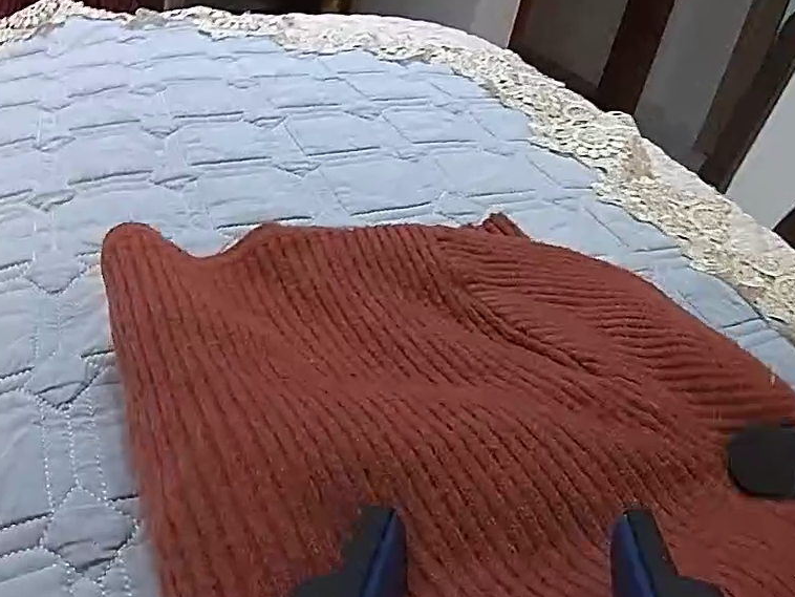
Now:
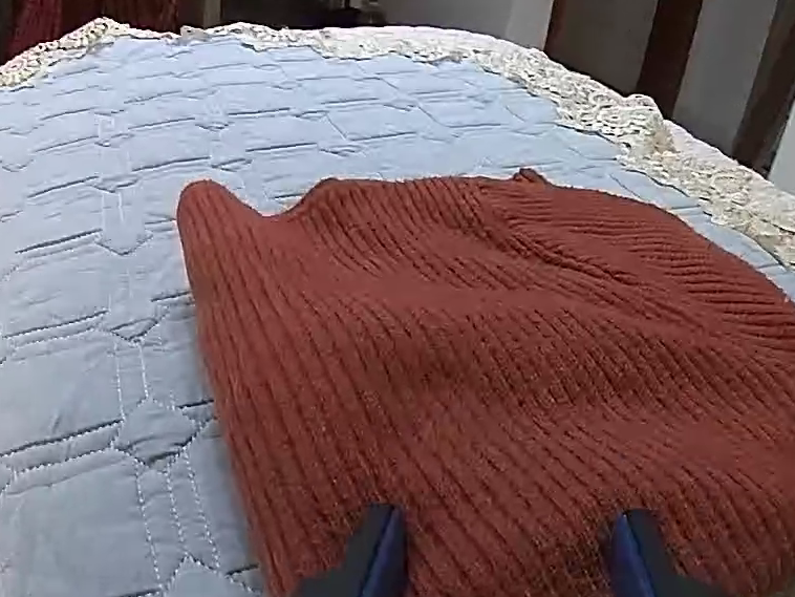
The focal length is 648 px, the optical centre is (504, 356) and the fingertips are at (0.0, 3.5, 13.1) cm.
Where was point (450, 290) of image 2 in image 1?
[400, 376]
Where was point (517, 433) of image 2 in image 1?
[475, 591]
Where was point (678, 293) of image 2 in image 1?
[652, 384]
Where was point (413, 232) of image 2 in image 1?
[361, 294]
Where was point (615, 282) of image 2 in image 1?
[583, 373]
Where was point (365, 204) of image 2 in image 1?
[308, 254]
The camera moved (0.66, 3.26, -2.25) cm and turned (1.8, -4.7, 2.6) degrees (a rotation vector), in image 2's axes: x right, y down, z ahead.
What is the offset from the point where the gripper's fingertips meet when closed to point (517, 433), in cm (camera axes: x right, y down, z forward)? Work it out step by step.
In image 1: (475, 591)
Lens distortion: small
Without the rotation = (475, 591) rotated by (-1.8, 4.7, -2.6) degrees = (539, 614)
Parallax in y = 614 − 433 = 181 px
Pixels from centre = 614 − 356 = 258 px
Depth = (focal length × move down − pixels from centre × move ahead) / parallax = (648 × 3.26 − 258 × (-2.25)) / 181 = (2112.48 − (-580.5)) / 181 = 2692.98 / 181 = 14.9 cm
Right of the camera = (x − centre x) × depth / focal length = (517 − 504) × 14.9 / 648 = 0.3 cm
Down from the camera = (y − centre y) × depth / focal length = (433 − 356) × 14.9 / 648 = 1.8 cm
From the fingertips = (right, down, depth) − fingertips = (0.3, 1.8, 14.9) − (0.0, 3.5, 13.1) = (0.3, -1.7, 1.8) cm
Would closing now pinch that exact spot? no
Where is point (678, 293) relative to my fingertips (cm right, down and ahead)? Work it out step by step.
In image 1: (652, 384)
Lens distortion: small
Without the rotation = (652, 384) rotated by (-1.8, 4.7, -2.6) degrees = (711, 397)
Parallax in y = 397 − 293 = 104 px
Pixels from centre = 397 − 356 = 41 px
Depth = (focal length × move down − pixels from centre × move ahead) / parallax = (648 × 3.26 − 41 × (-2.25)) / 104 = (2112.48 − (-92.25)) / 104 = 2204.73 / 104 = 21.2 cm
Right of the camera ≈ 5.9 cm
Down from the camera ≈ -2.1 cm
From the fingertips = (right, down, depth) − fingertips = (5.9, -2.1, 21.2) − (0.0, 3.5, 13.1) = (5.9, -5.6, 8.1) cm
Would closing now pinch that exact spot? no
